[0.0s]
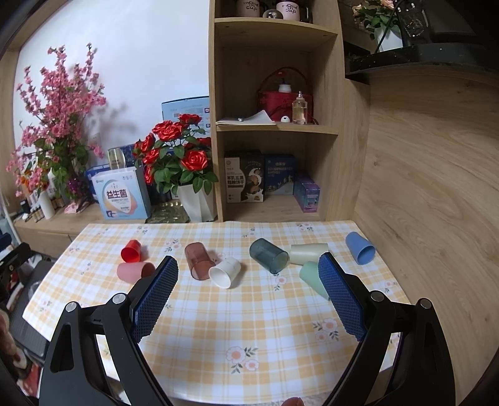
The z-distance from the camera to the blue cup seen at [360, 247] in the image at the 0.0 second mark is 48.5 cm.
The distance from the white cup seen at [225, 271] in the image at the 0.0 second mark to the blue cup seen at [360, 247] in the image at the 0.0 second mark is 38.7 cm.
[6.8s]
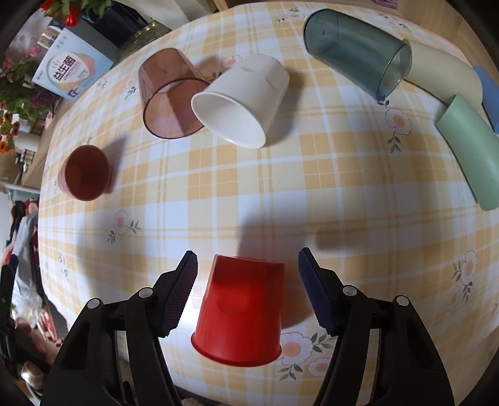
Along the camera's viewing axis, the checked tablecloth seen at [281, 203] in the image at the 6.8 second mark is 15.1 cm out.
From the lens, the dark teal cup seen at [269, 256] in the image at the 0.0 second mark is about 47.8 cm away.
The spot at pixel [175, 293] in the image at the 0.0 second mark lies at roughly 43.4 cm from the camera.
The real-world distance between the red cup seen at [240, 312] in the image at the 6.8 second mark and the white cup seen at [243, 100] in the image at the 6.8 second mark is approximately 12.6 cm.
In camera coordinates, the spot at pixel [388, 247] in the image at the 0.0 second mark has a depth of 48.2 cm.
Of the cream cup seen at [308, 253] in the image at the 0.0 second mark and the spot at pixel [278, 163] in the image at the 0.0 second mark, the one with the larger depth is the spot at pixel [278, 163] in the image at the 0.0 second mark.
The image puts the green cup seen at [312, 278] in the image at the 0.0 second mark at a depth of 42.9 cm.
